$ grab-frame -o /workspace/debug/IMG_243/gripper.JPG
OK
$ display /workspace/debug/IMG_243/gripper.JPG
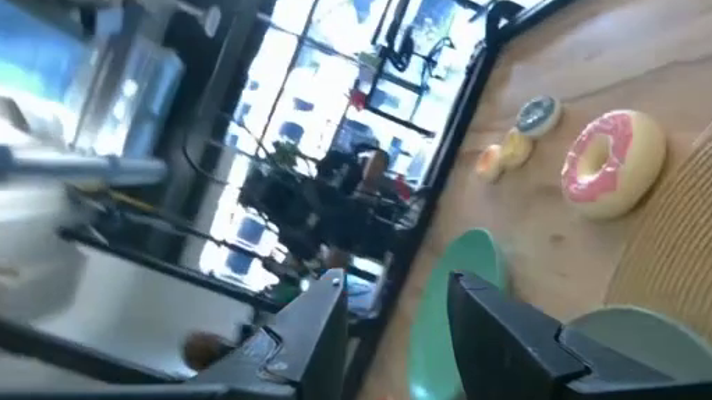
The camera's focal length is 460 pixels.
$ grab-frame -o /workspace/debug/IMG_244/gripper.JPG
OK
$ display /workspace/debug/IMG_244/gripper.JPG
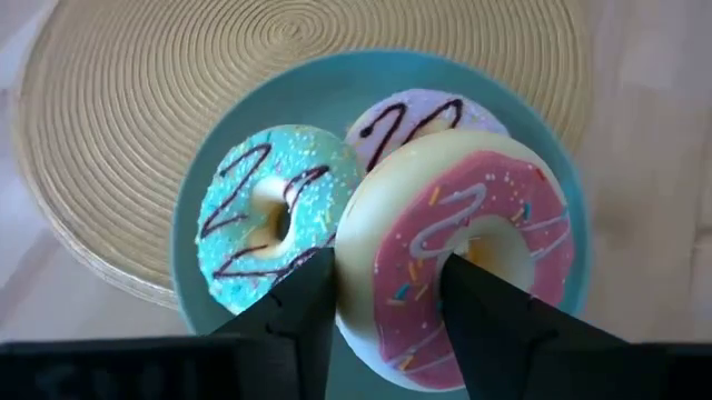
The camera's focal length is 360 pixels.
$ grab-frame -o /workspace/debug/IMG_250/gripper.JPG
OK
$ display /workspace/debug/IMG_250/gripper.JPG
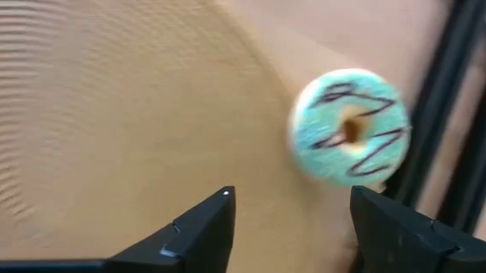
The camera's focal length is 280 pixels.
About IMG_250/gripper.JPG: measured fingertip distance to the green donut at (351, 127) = 11.7 cm
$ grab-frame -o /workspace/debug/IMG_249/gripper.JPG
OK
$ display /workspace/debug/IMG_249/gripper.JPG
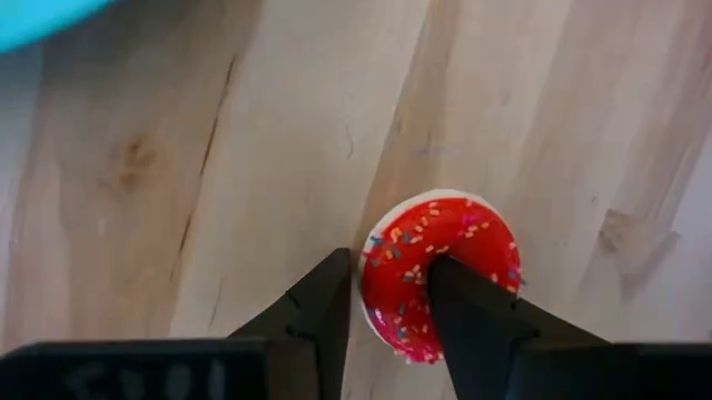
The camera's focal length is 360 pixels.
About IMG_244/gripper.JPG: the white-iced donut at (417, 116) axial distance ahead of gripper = 8.1 cm
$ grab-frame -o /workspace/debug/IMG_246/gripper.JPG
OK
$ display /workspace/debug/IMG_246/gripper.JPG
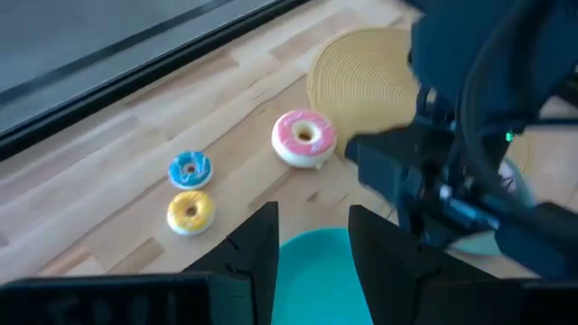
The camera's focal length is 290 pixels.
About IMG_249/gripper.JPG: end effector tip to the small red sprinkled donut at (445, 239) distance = 1.9 cm
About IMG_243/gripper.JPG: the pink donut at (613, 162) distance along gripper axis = 21.1 cm
